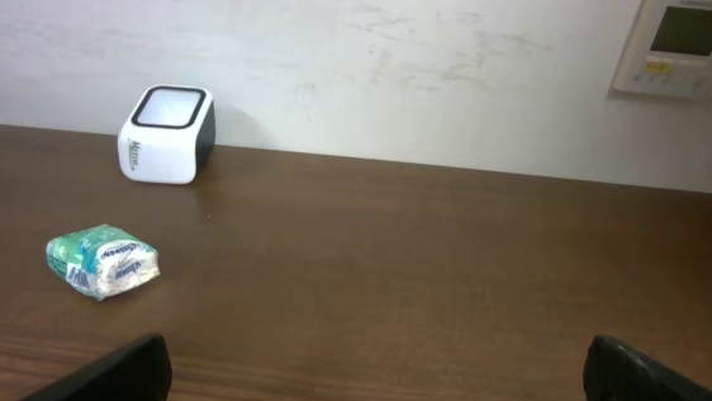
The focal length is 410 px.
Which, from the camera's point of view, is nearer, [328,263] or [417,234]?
[328,263]

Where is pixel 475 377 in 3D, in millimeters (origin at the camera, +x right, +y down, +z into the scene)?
(87, 128, 292)

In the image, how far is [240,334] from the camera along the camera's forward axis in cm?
31.2

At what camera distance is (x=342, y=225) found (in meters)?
0.461

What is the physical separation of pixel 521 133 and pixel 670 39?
0.725ft

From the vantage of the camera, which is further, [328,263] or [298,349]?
[328,263]

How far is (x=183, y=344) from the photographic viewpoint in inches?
11.82

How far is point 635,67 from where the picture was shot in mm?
550

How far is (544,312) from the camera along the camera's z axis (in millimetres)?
358

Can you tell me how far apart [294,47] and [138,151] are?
23.9 centimetres

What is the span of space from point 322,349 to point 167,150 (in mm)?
319

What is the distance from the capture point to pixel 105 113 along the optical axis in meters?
0.622

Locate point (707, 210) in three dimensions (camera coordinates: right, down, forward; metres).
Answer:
(0.519, 0.014, 0.581)

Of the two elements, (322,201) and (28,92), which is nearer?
(322,201)

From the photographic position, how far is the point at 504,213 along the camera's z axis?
51.8 cm

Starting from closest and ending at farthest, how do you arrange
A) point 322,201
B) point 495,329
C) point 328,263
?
point 495,329
point 328,263
point 322,201

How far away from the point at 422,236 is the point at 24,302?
0.357m

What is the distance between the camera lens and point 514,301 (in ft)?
1.211

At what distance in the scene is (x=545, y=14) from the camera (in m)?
0.527

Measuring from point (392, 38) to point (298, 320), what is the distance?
0.394 meters

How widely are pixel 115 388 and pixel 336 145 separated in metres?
0.562

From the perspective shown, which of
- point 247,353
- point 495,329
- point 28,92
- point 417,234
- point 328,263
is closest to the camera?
point 247,353

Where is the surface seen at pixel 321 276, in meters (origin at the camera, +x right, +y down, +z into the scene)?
(-0.032, 0.069, 0.380)
